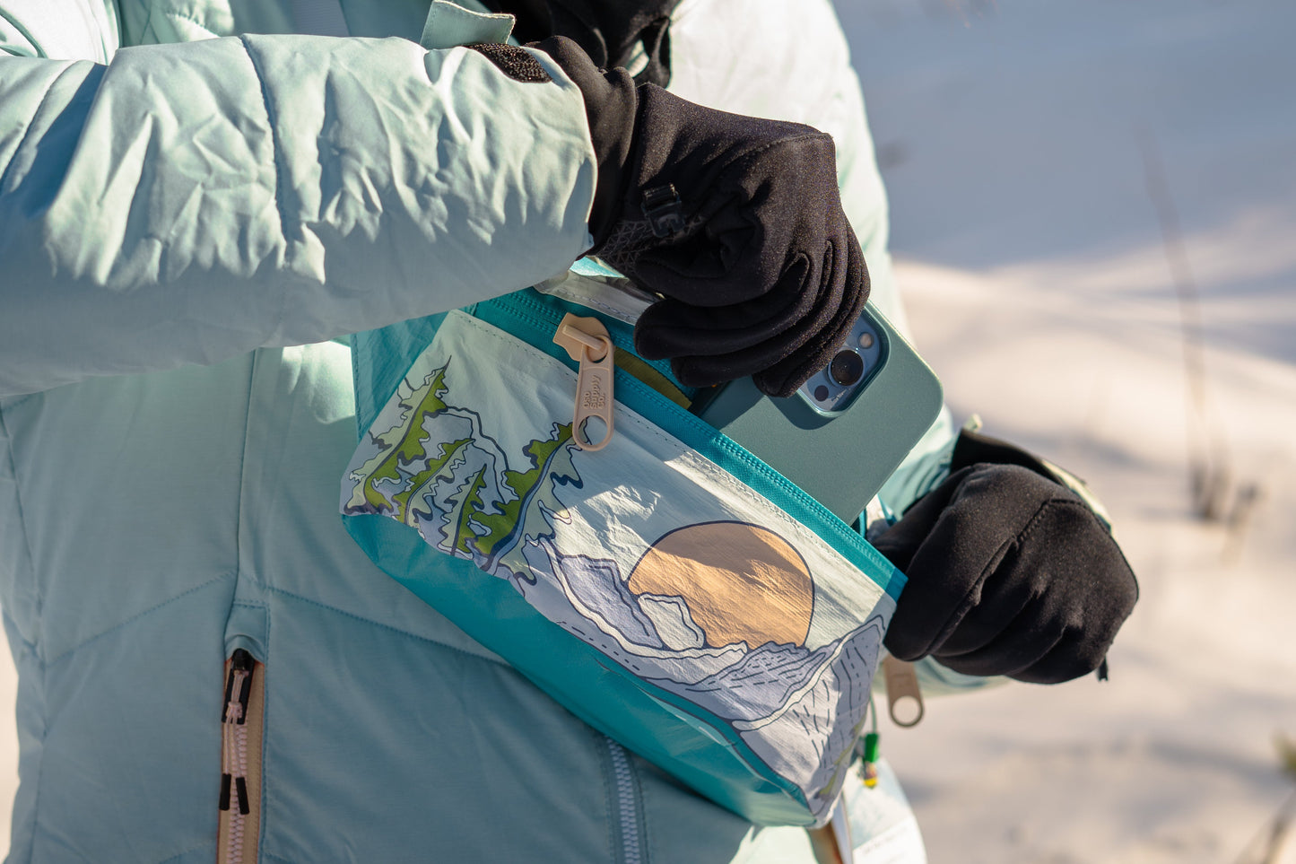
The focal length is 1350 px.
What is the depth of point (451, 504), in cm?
59.5
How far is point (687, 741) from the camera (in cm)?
62.5
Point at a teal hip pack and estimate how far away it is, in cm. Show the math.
Pixel: (617, 550)
Edges: (357, 336), (854, 745)
Size in pixels = sqrt((854 - 357)**2 + (745 - 336)**2) = 644 px
Real size ~ 28.3 cm
Depth = focal length * real size / size in pixels = 1350 * 28.3 / 644 = 59.3 cm
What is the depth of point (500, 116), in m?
0.499
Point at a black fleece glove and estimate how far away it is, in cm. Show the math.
Pixel: (719, 230)
Edges: (561, 38), (823, 365)
Size in pixels = sqrt((823 - 561)**2 + (365 - 38)**2) = 419 px
Real size ~ 16.4 cm
Depth = focal length * real size / size in pixels = 1350 * 16.4 / 419 = 52.8 cm
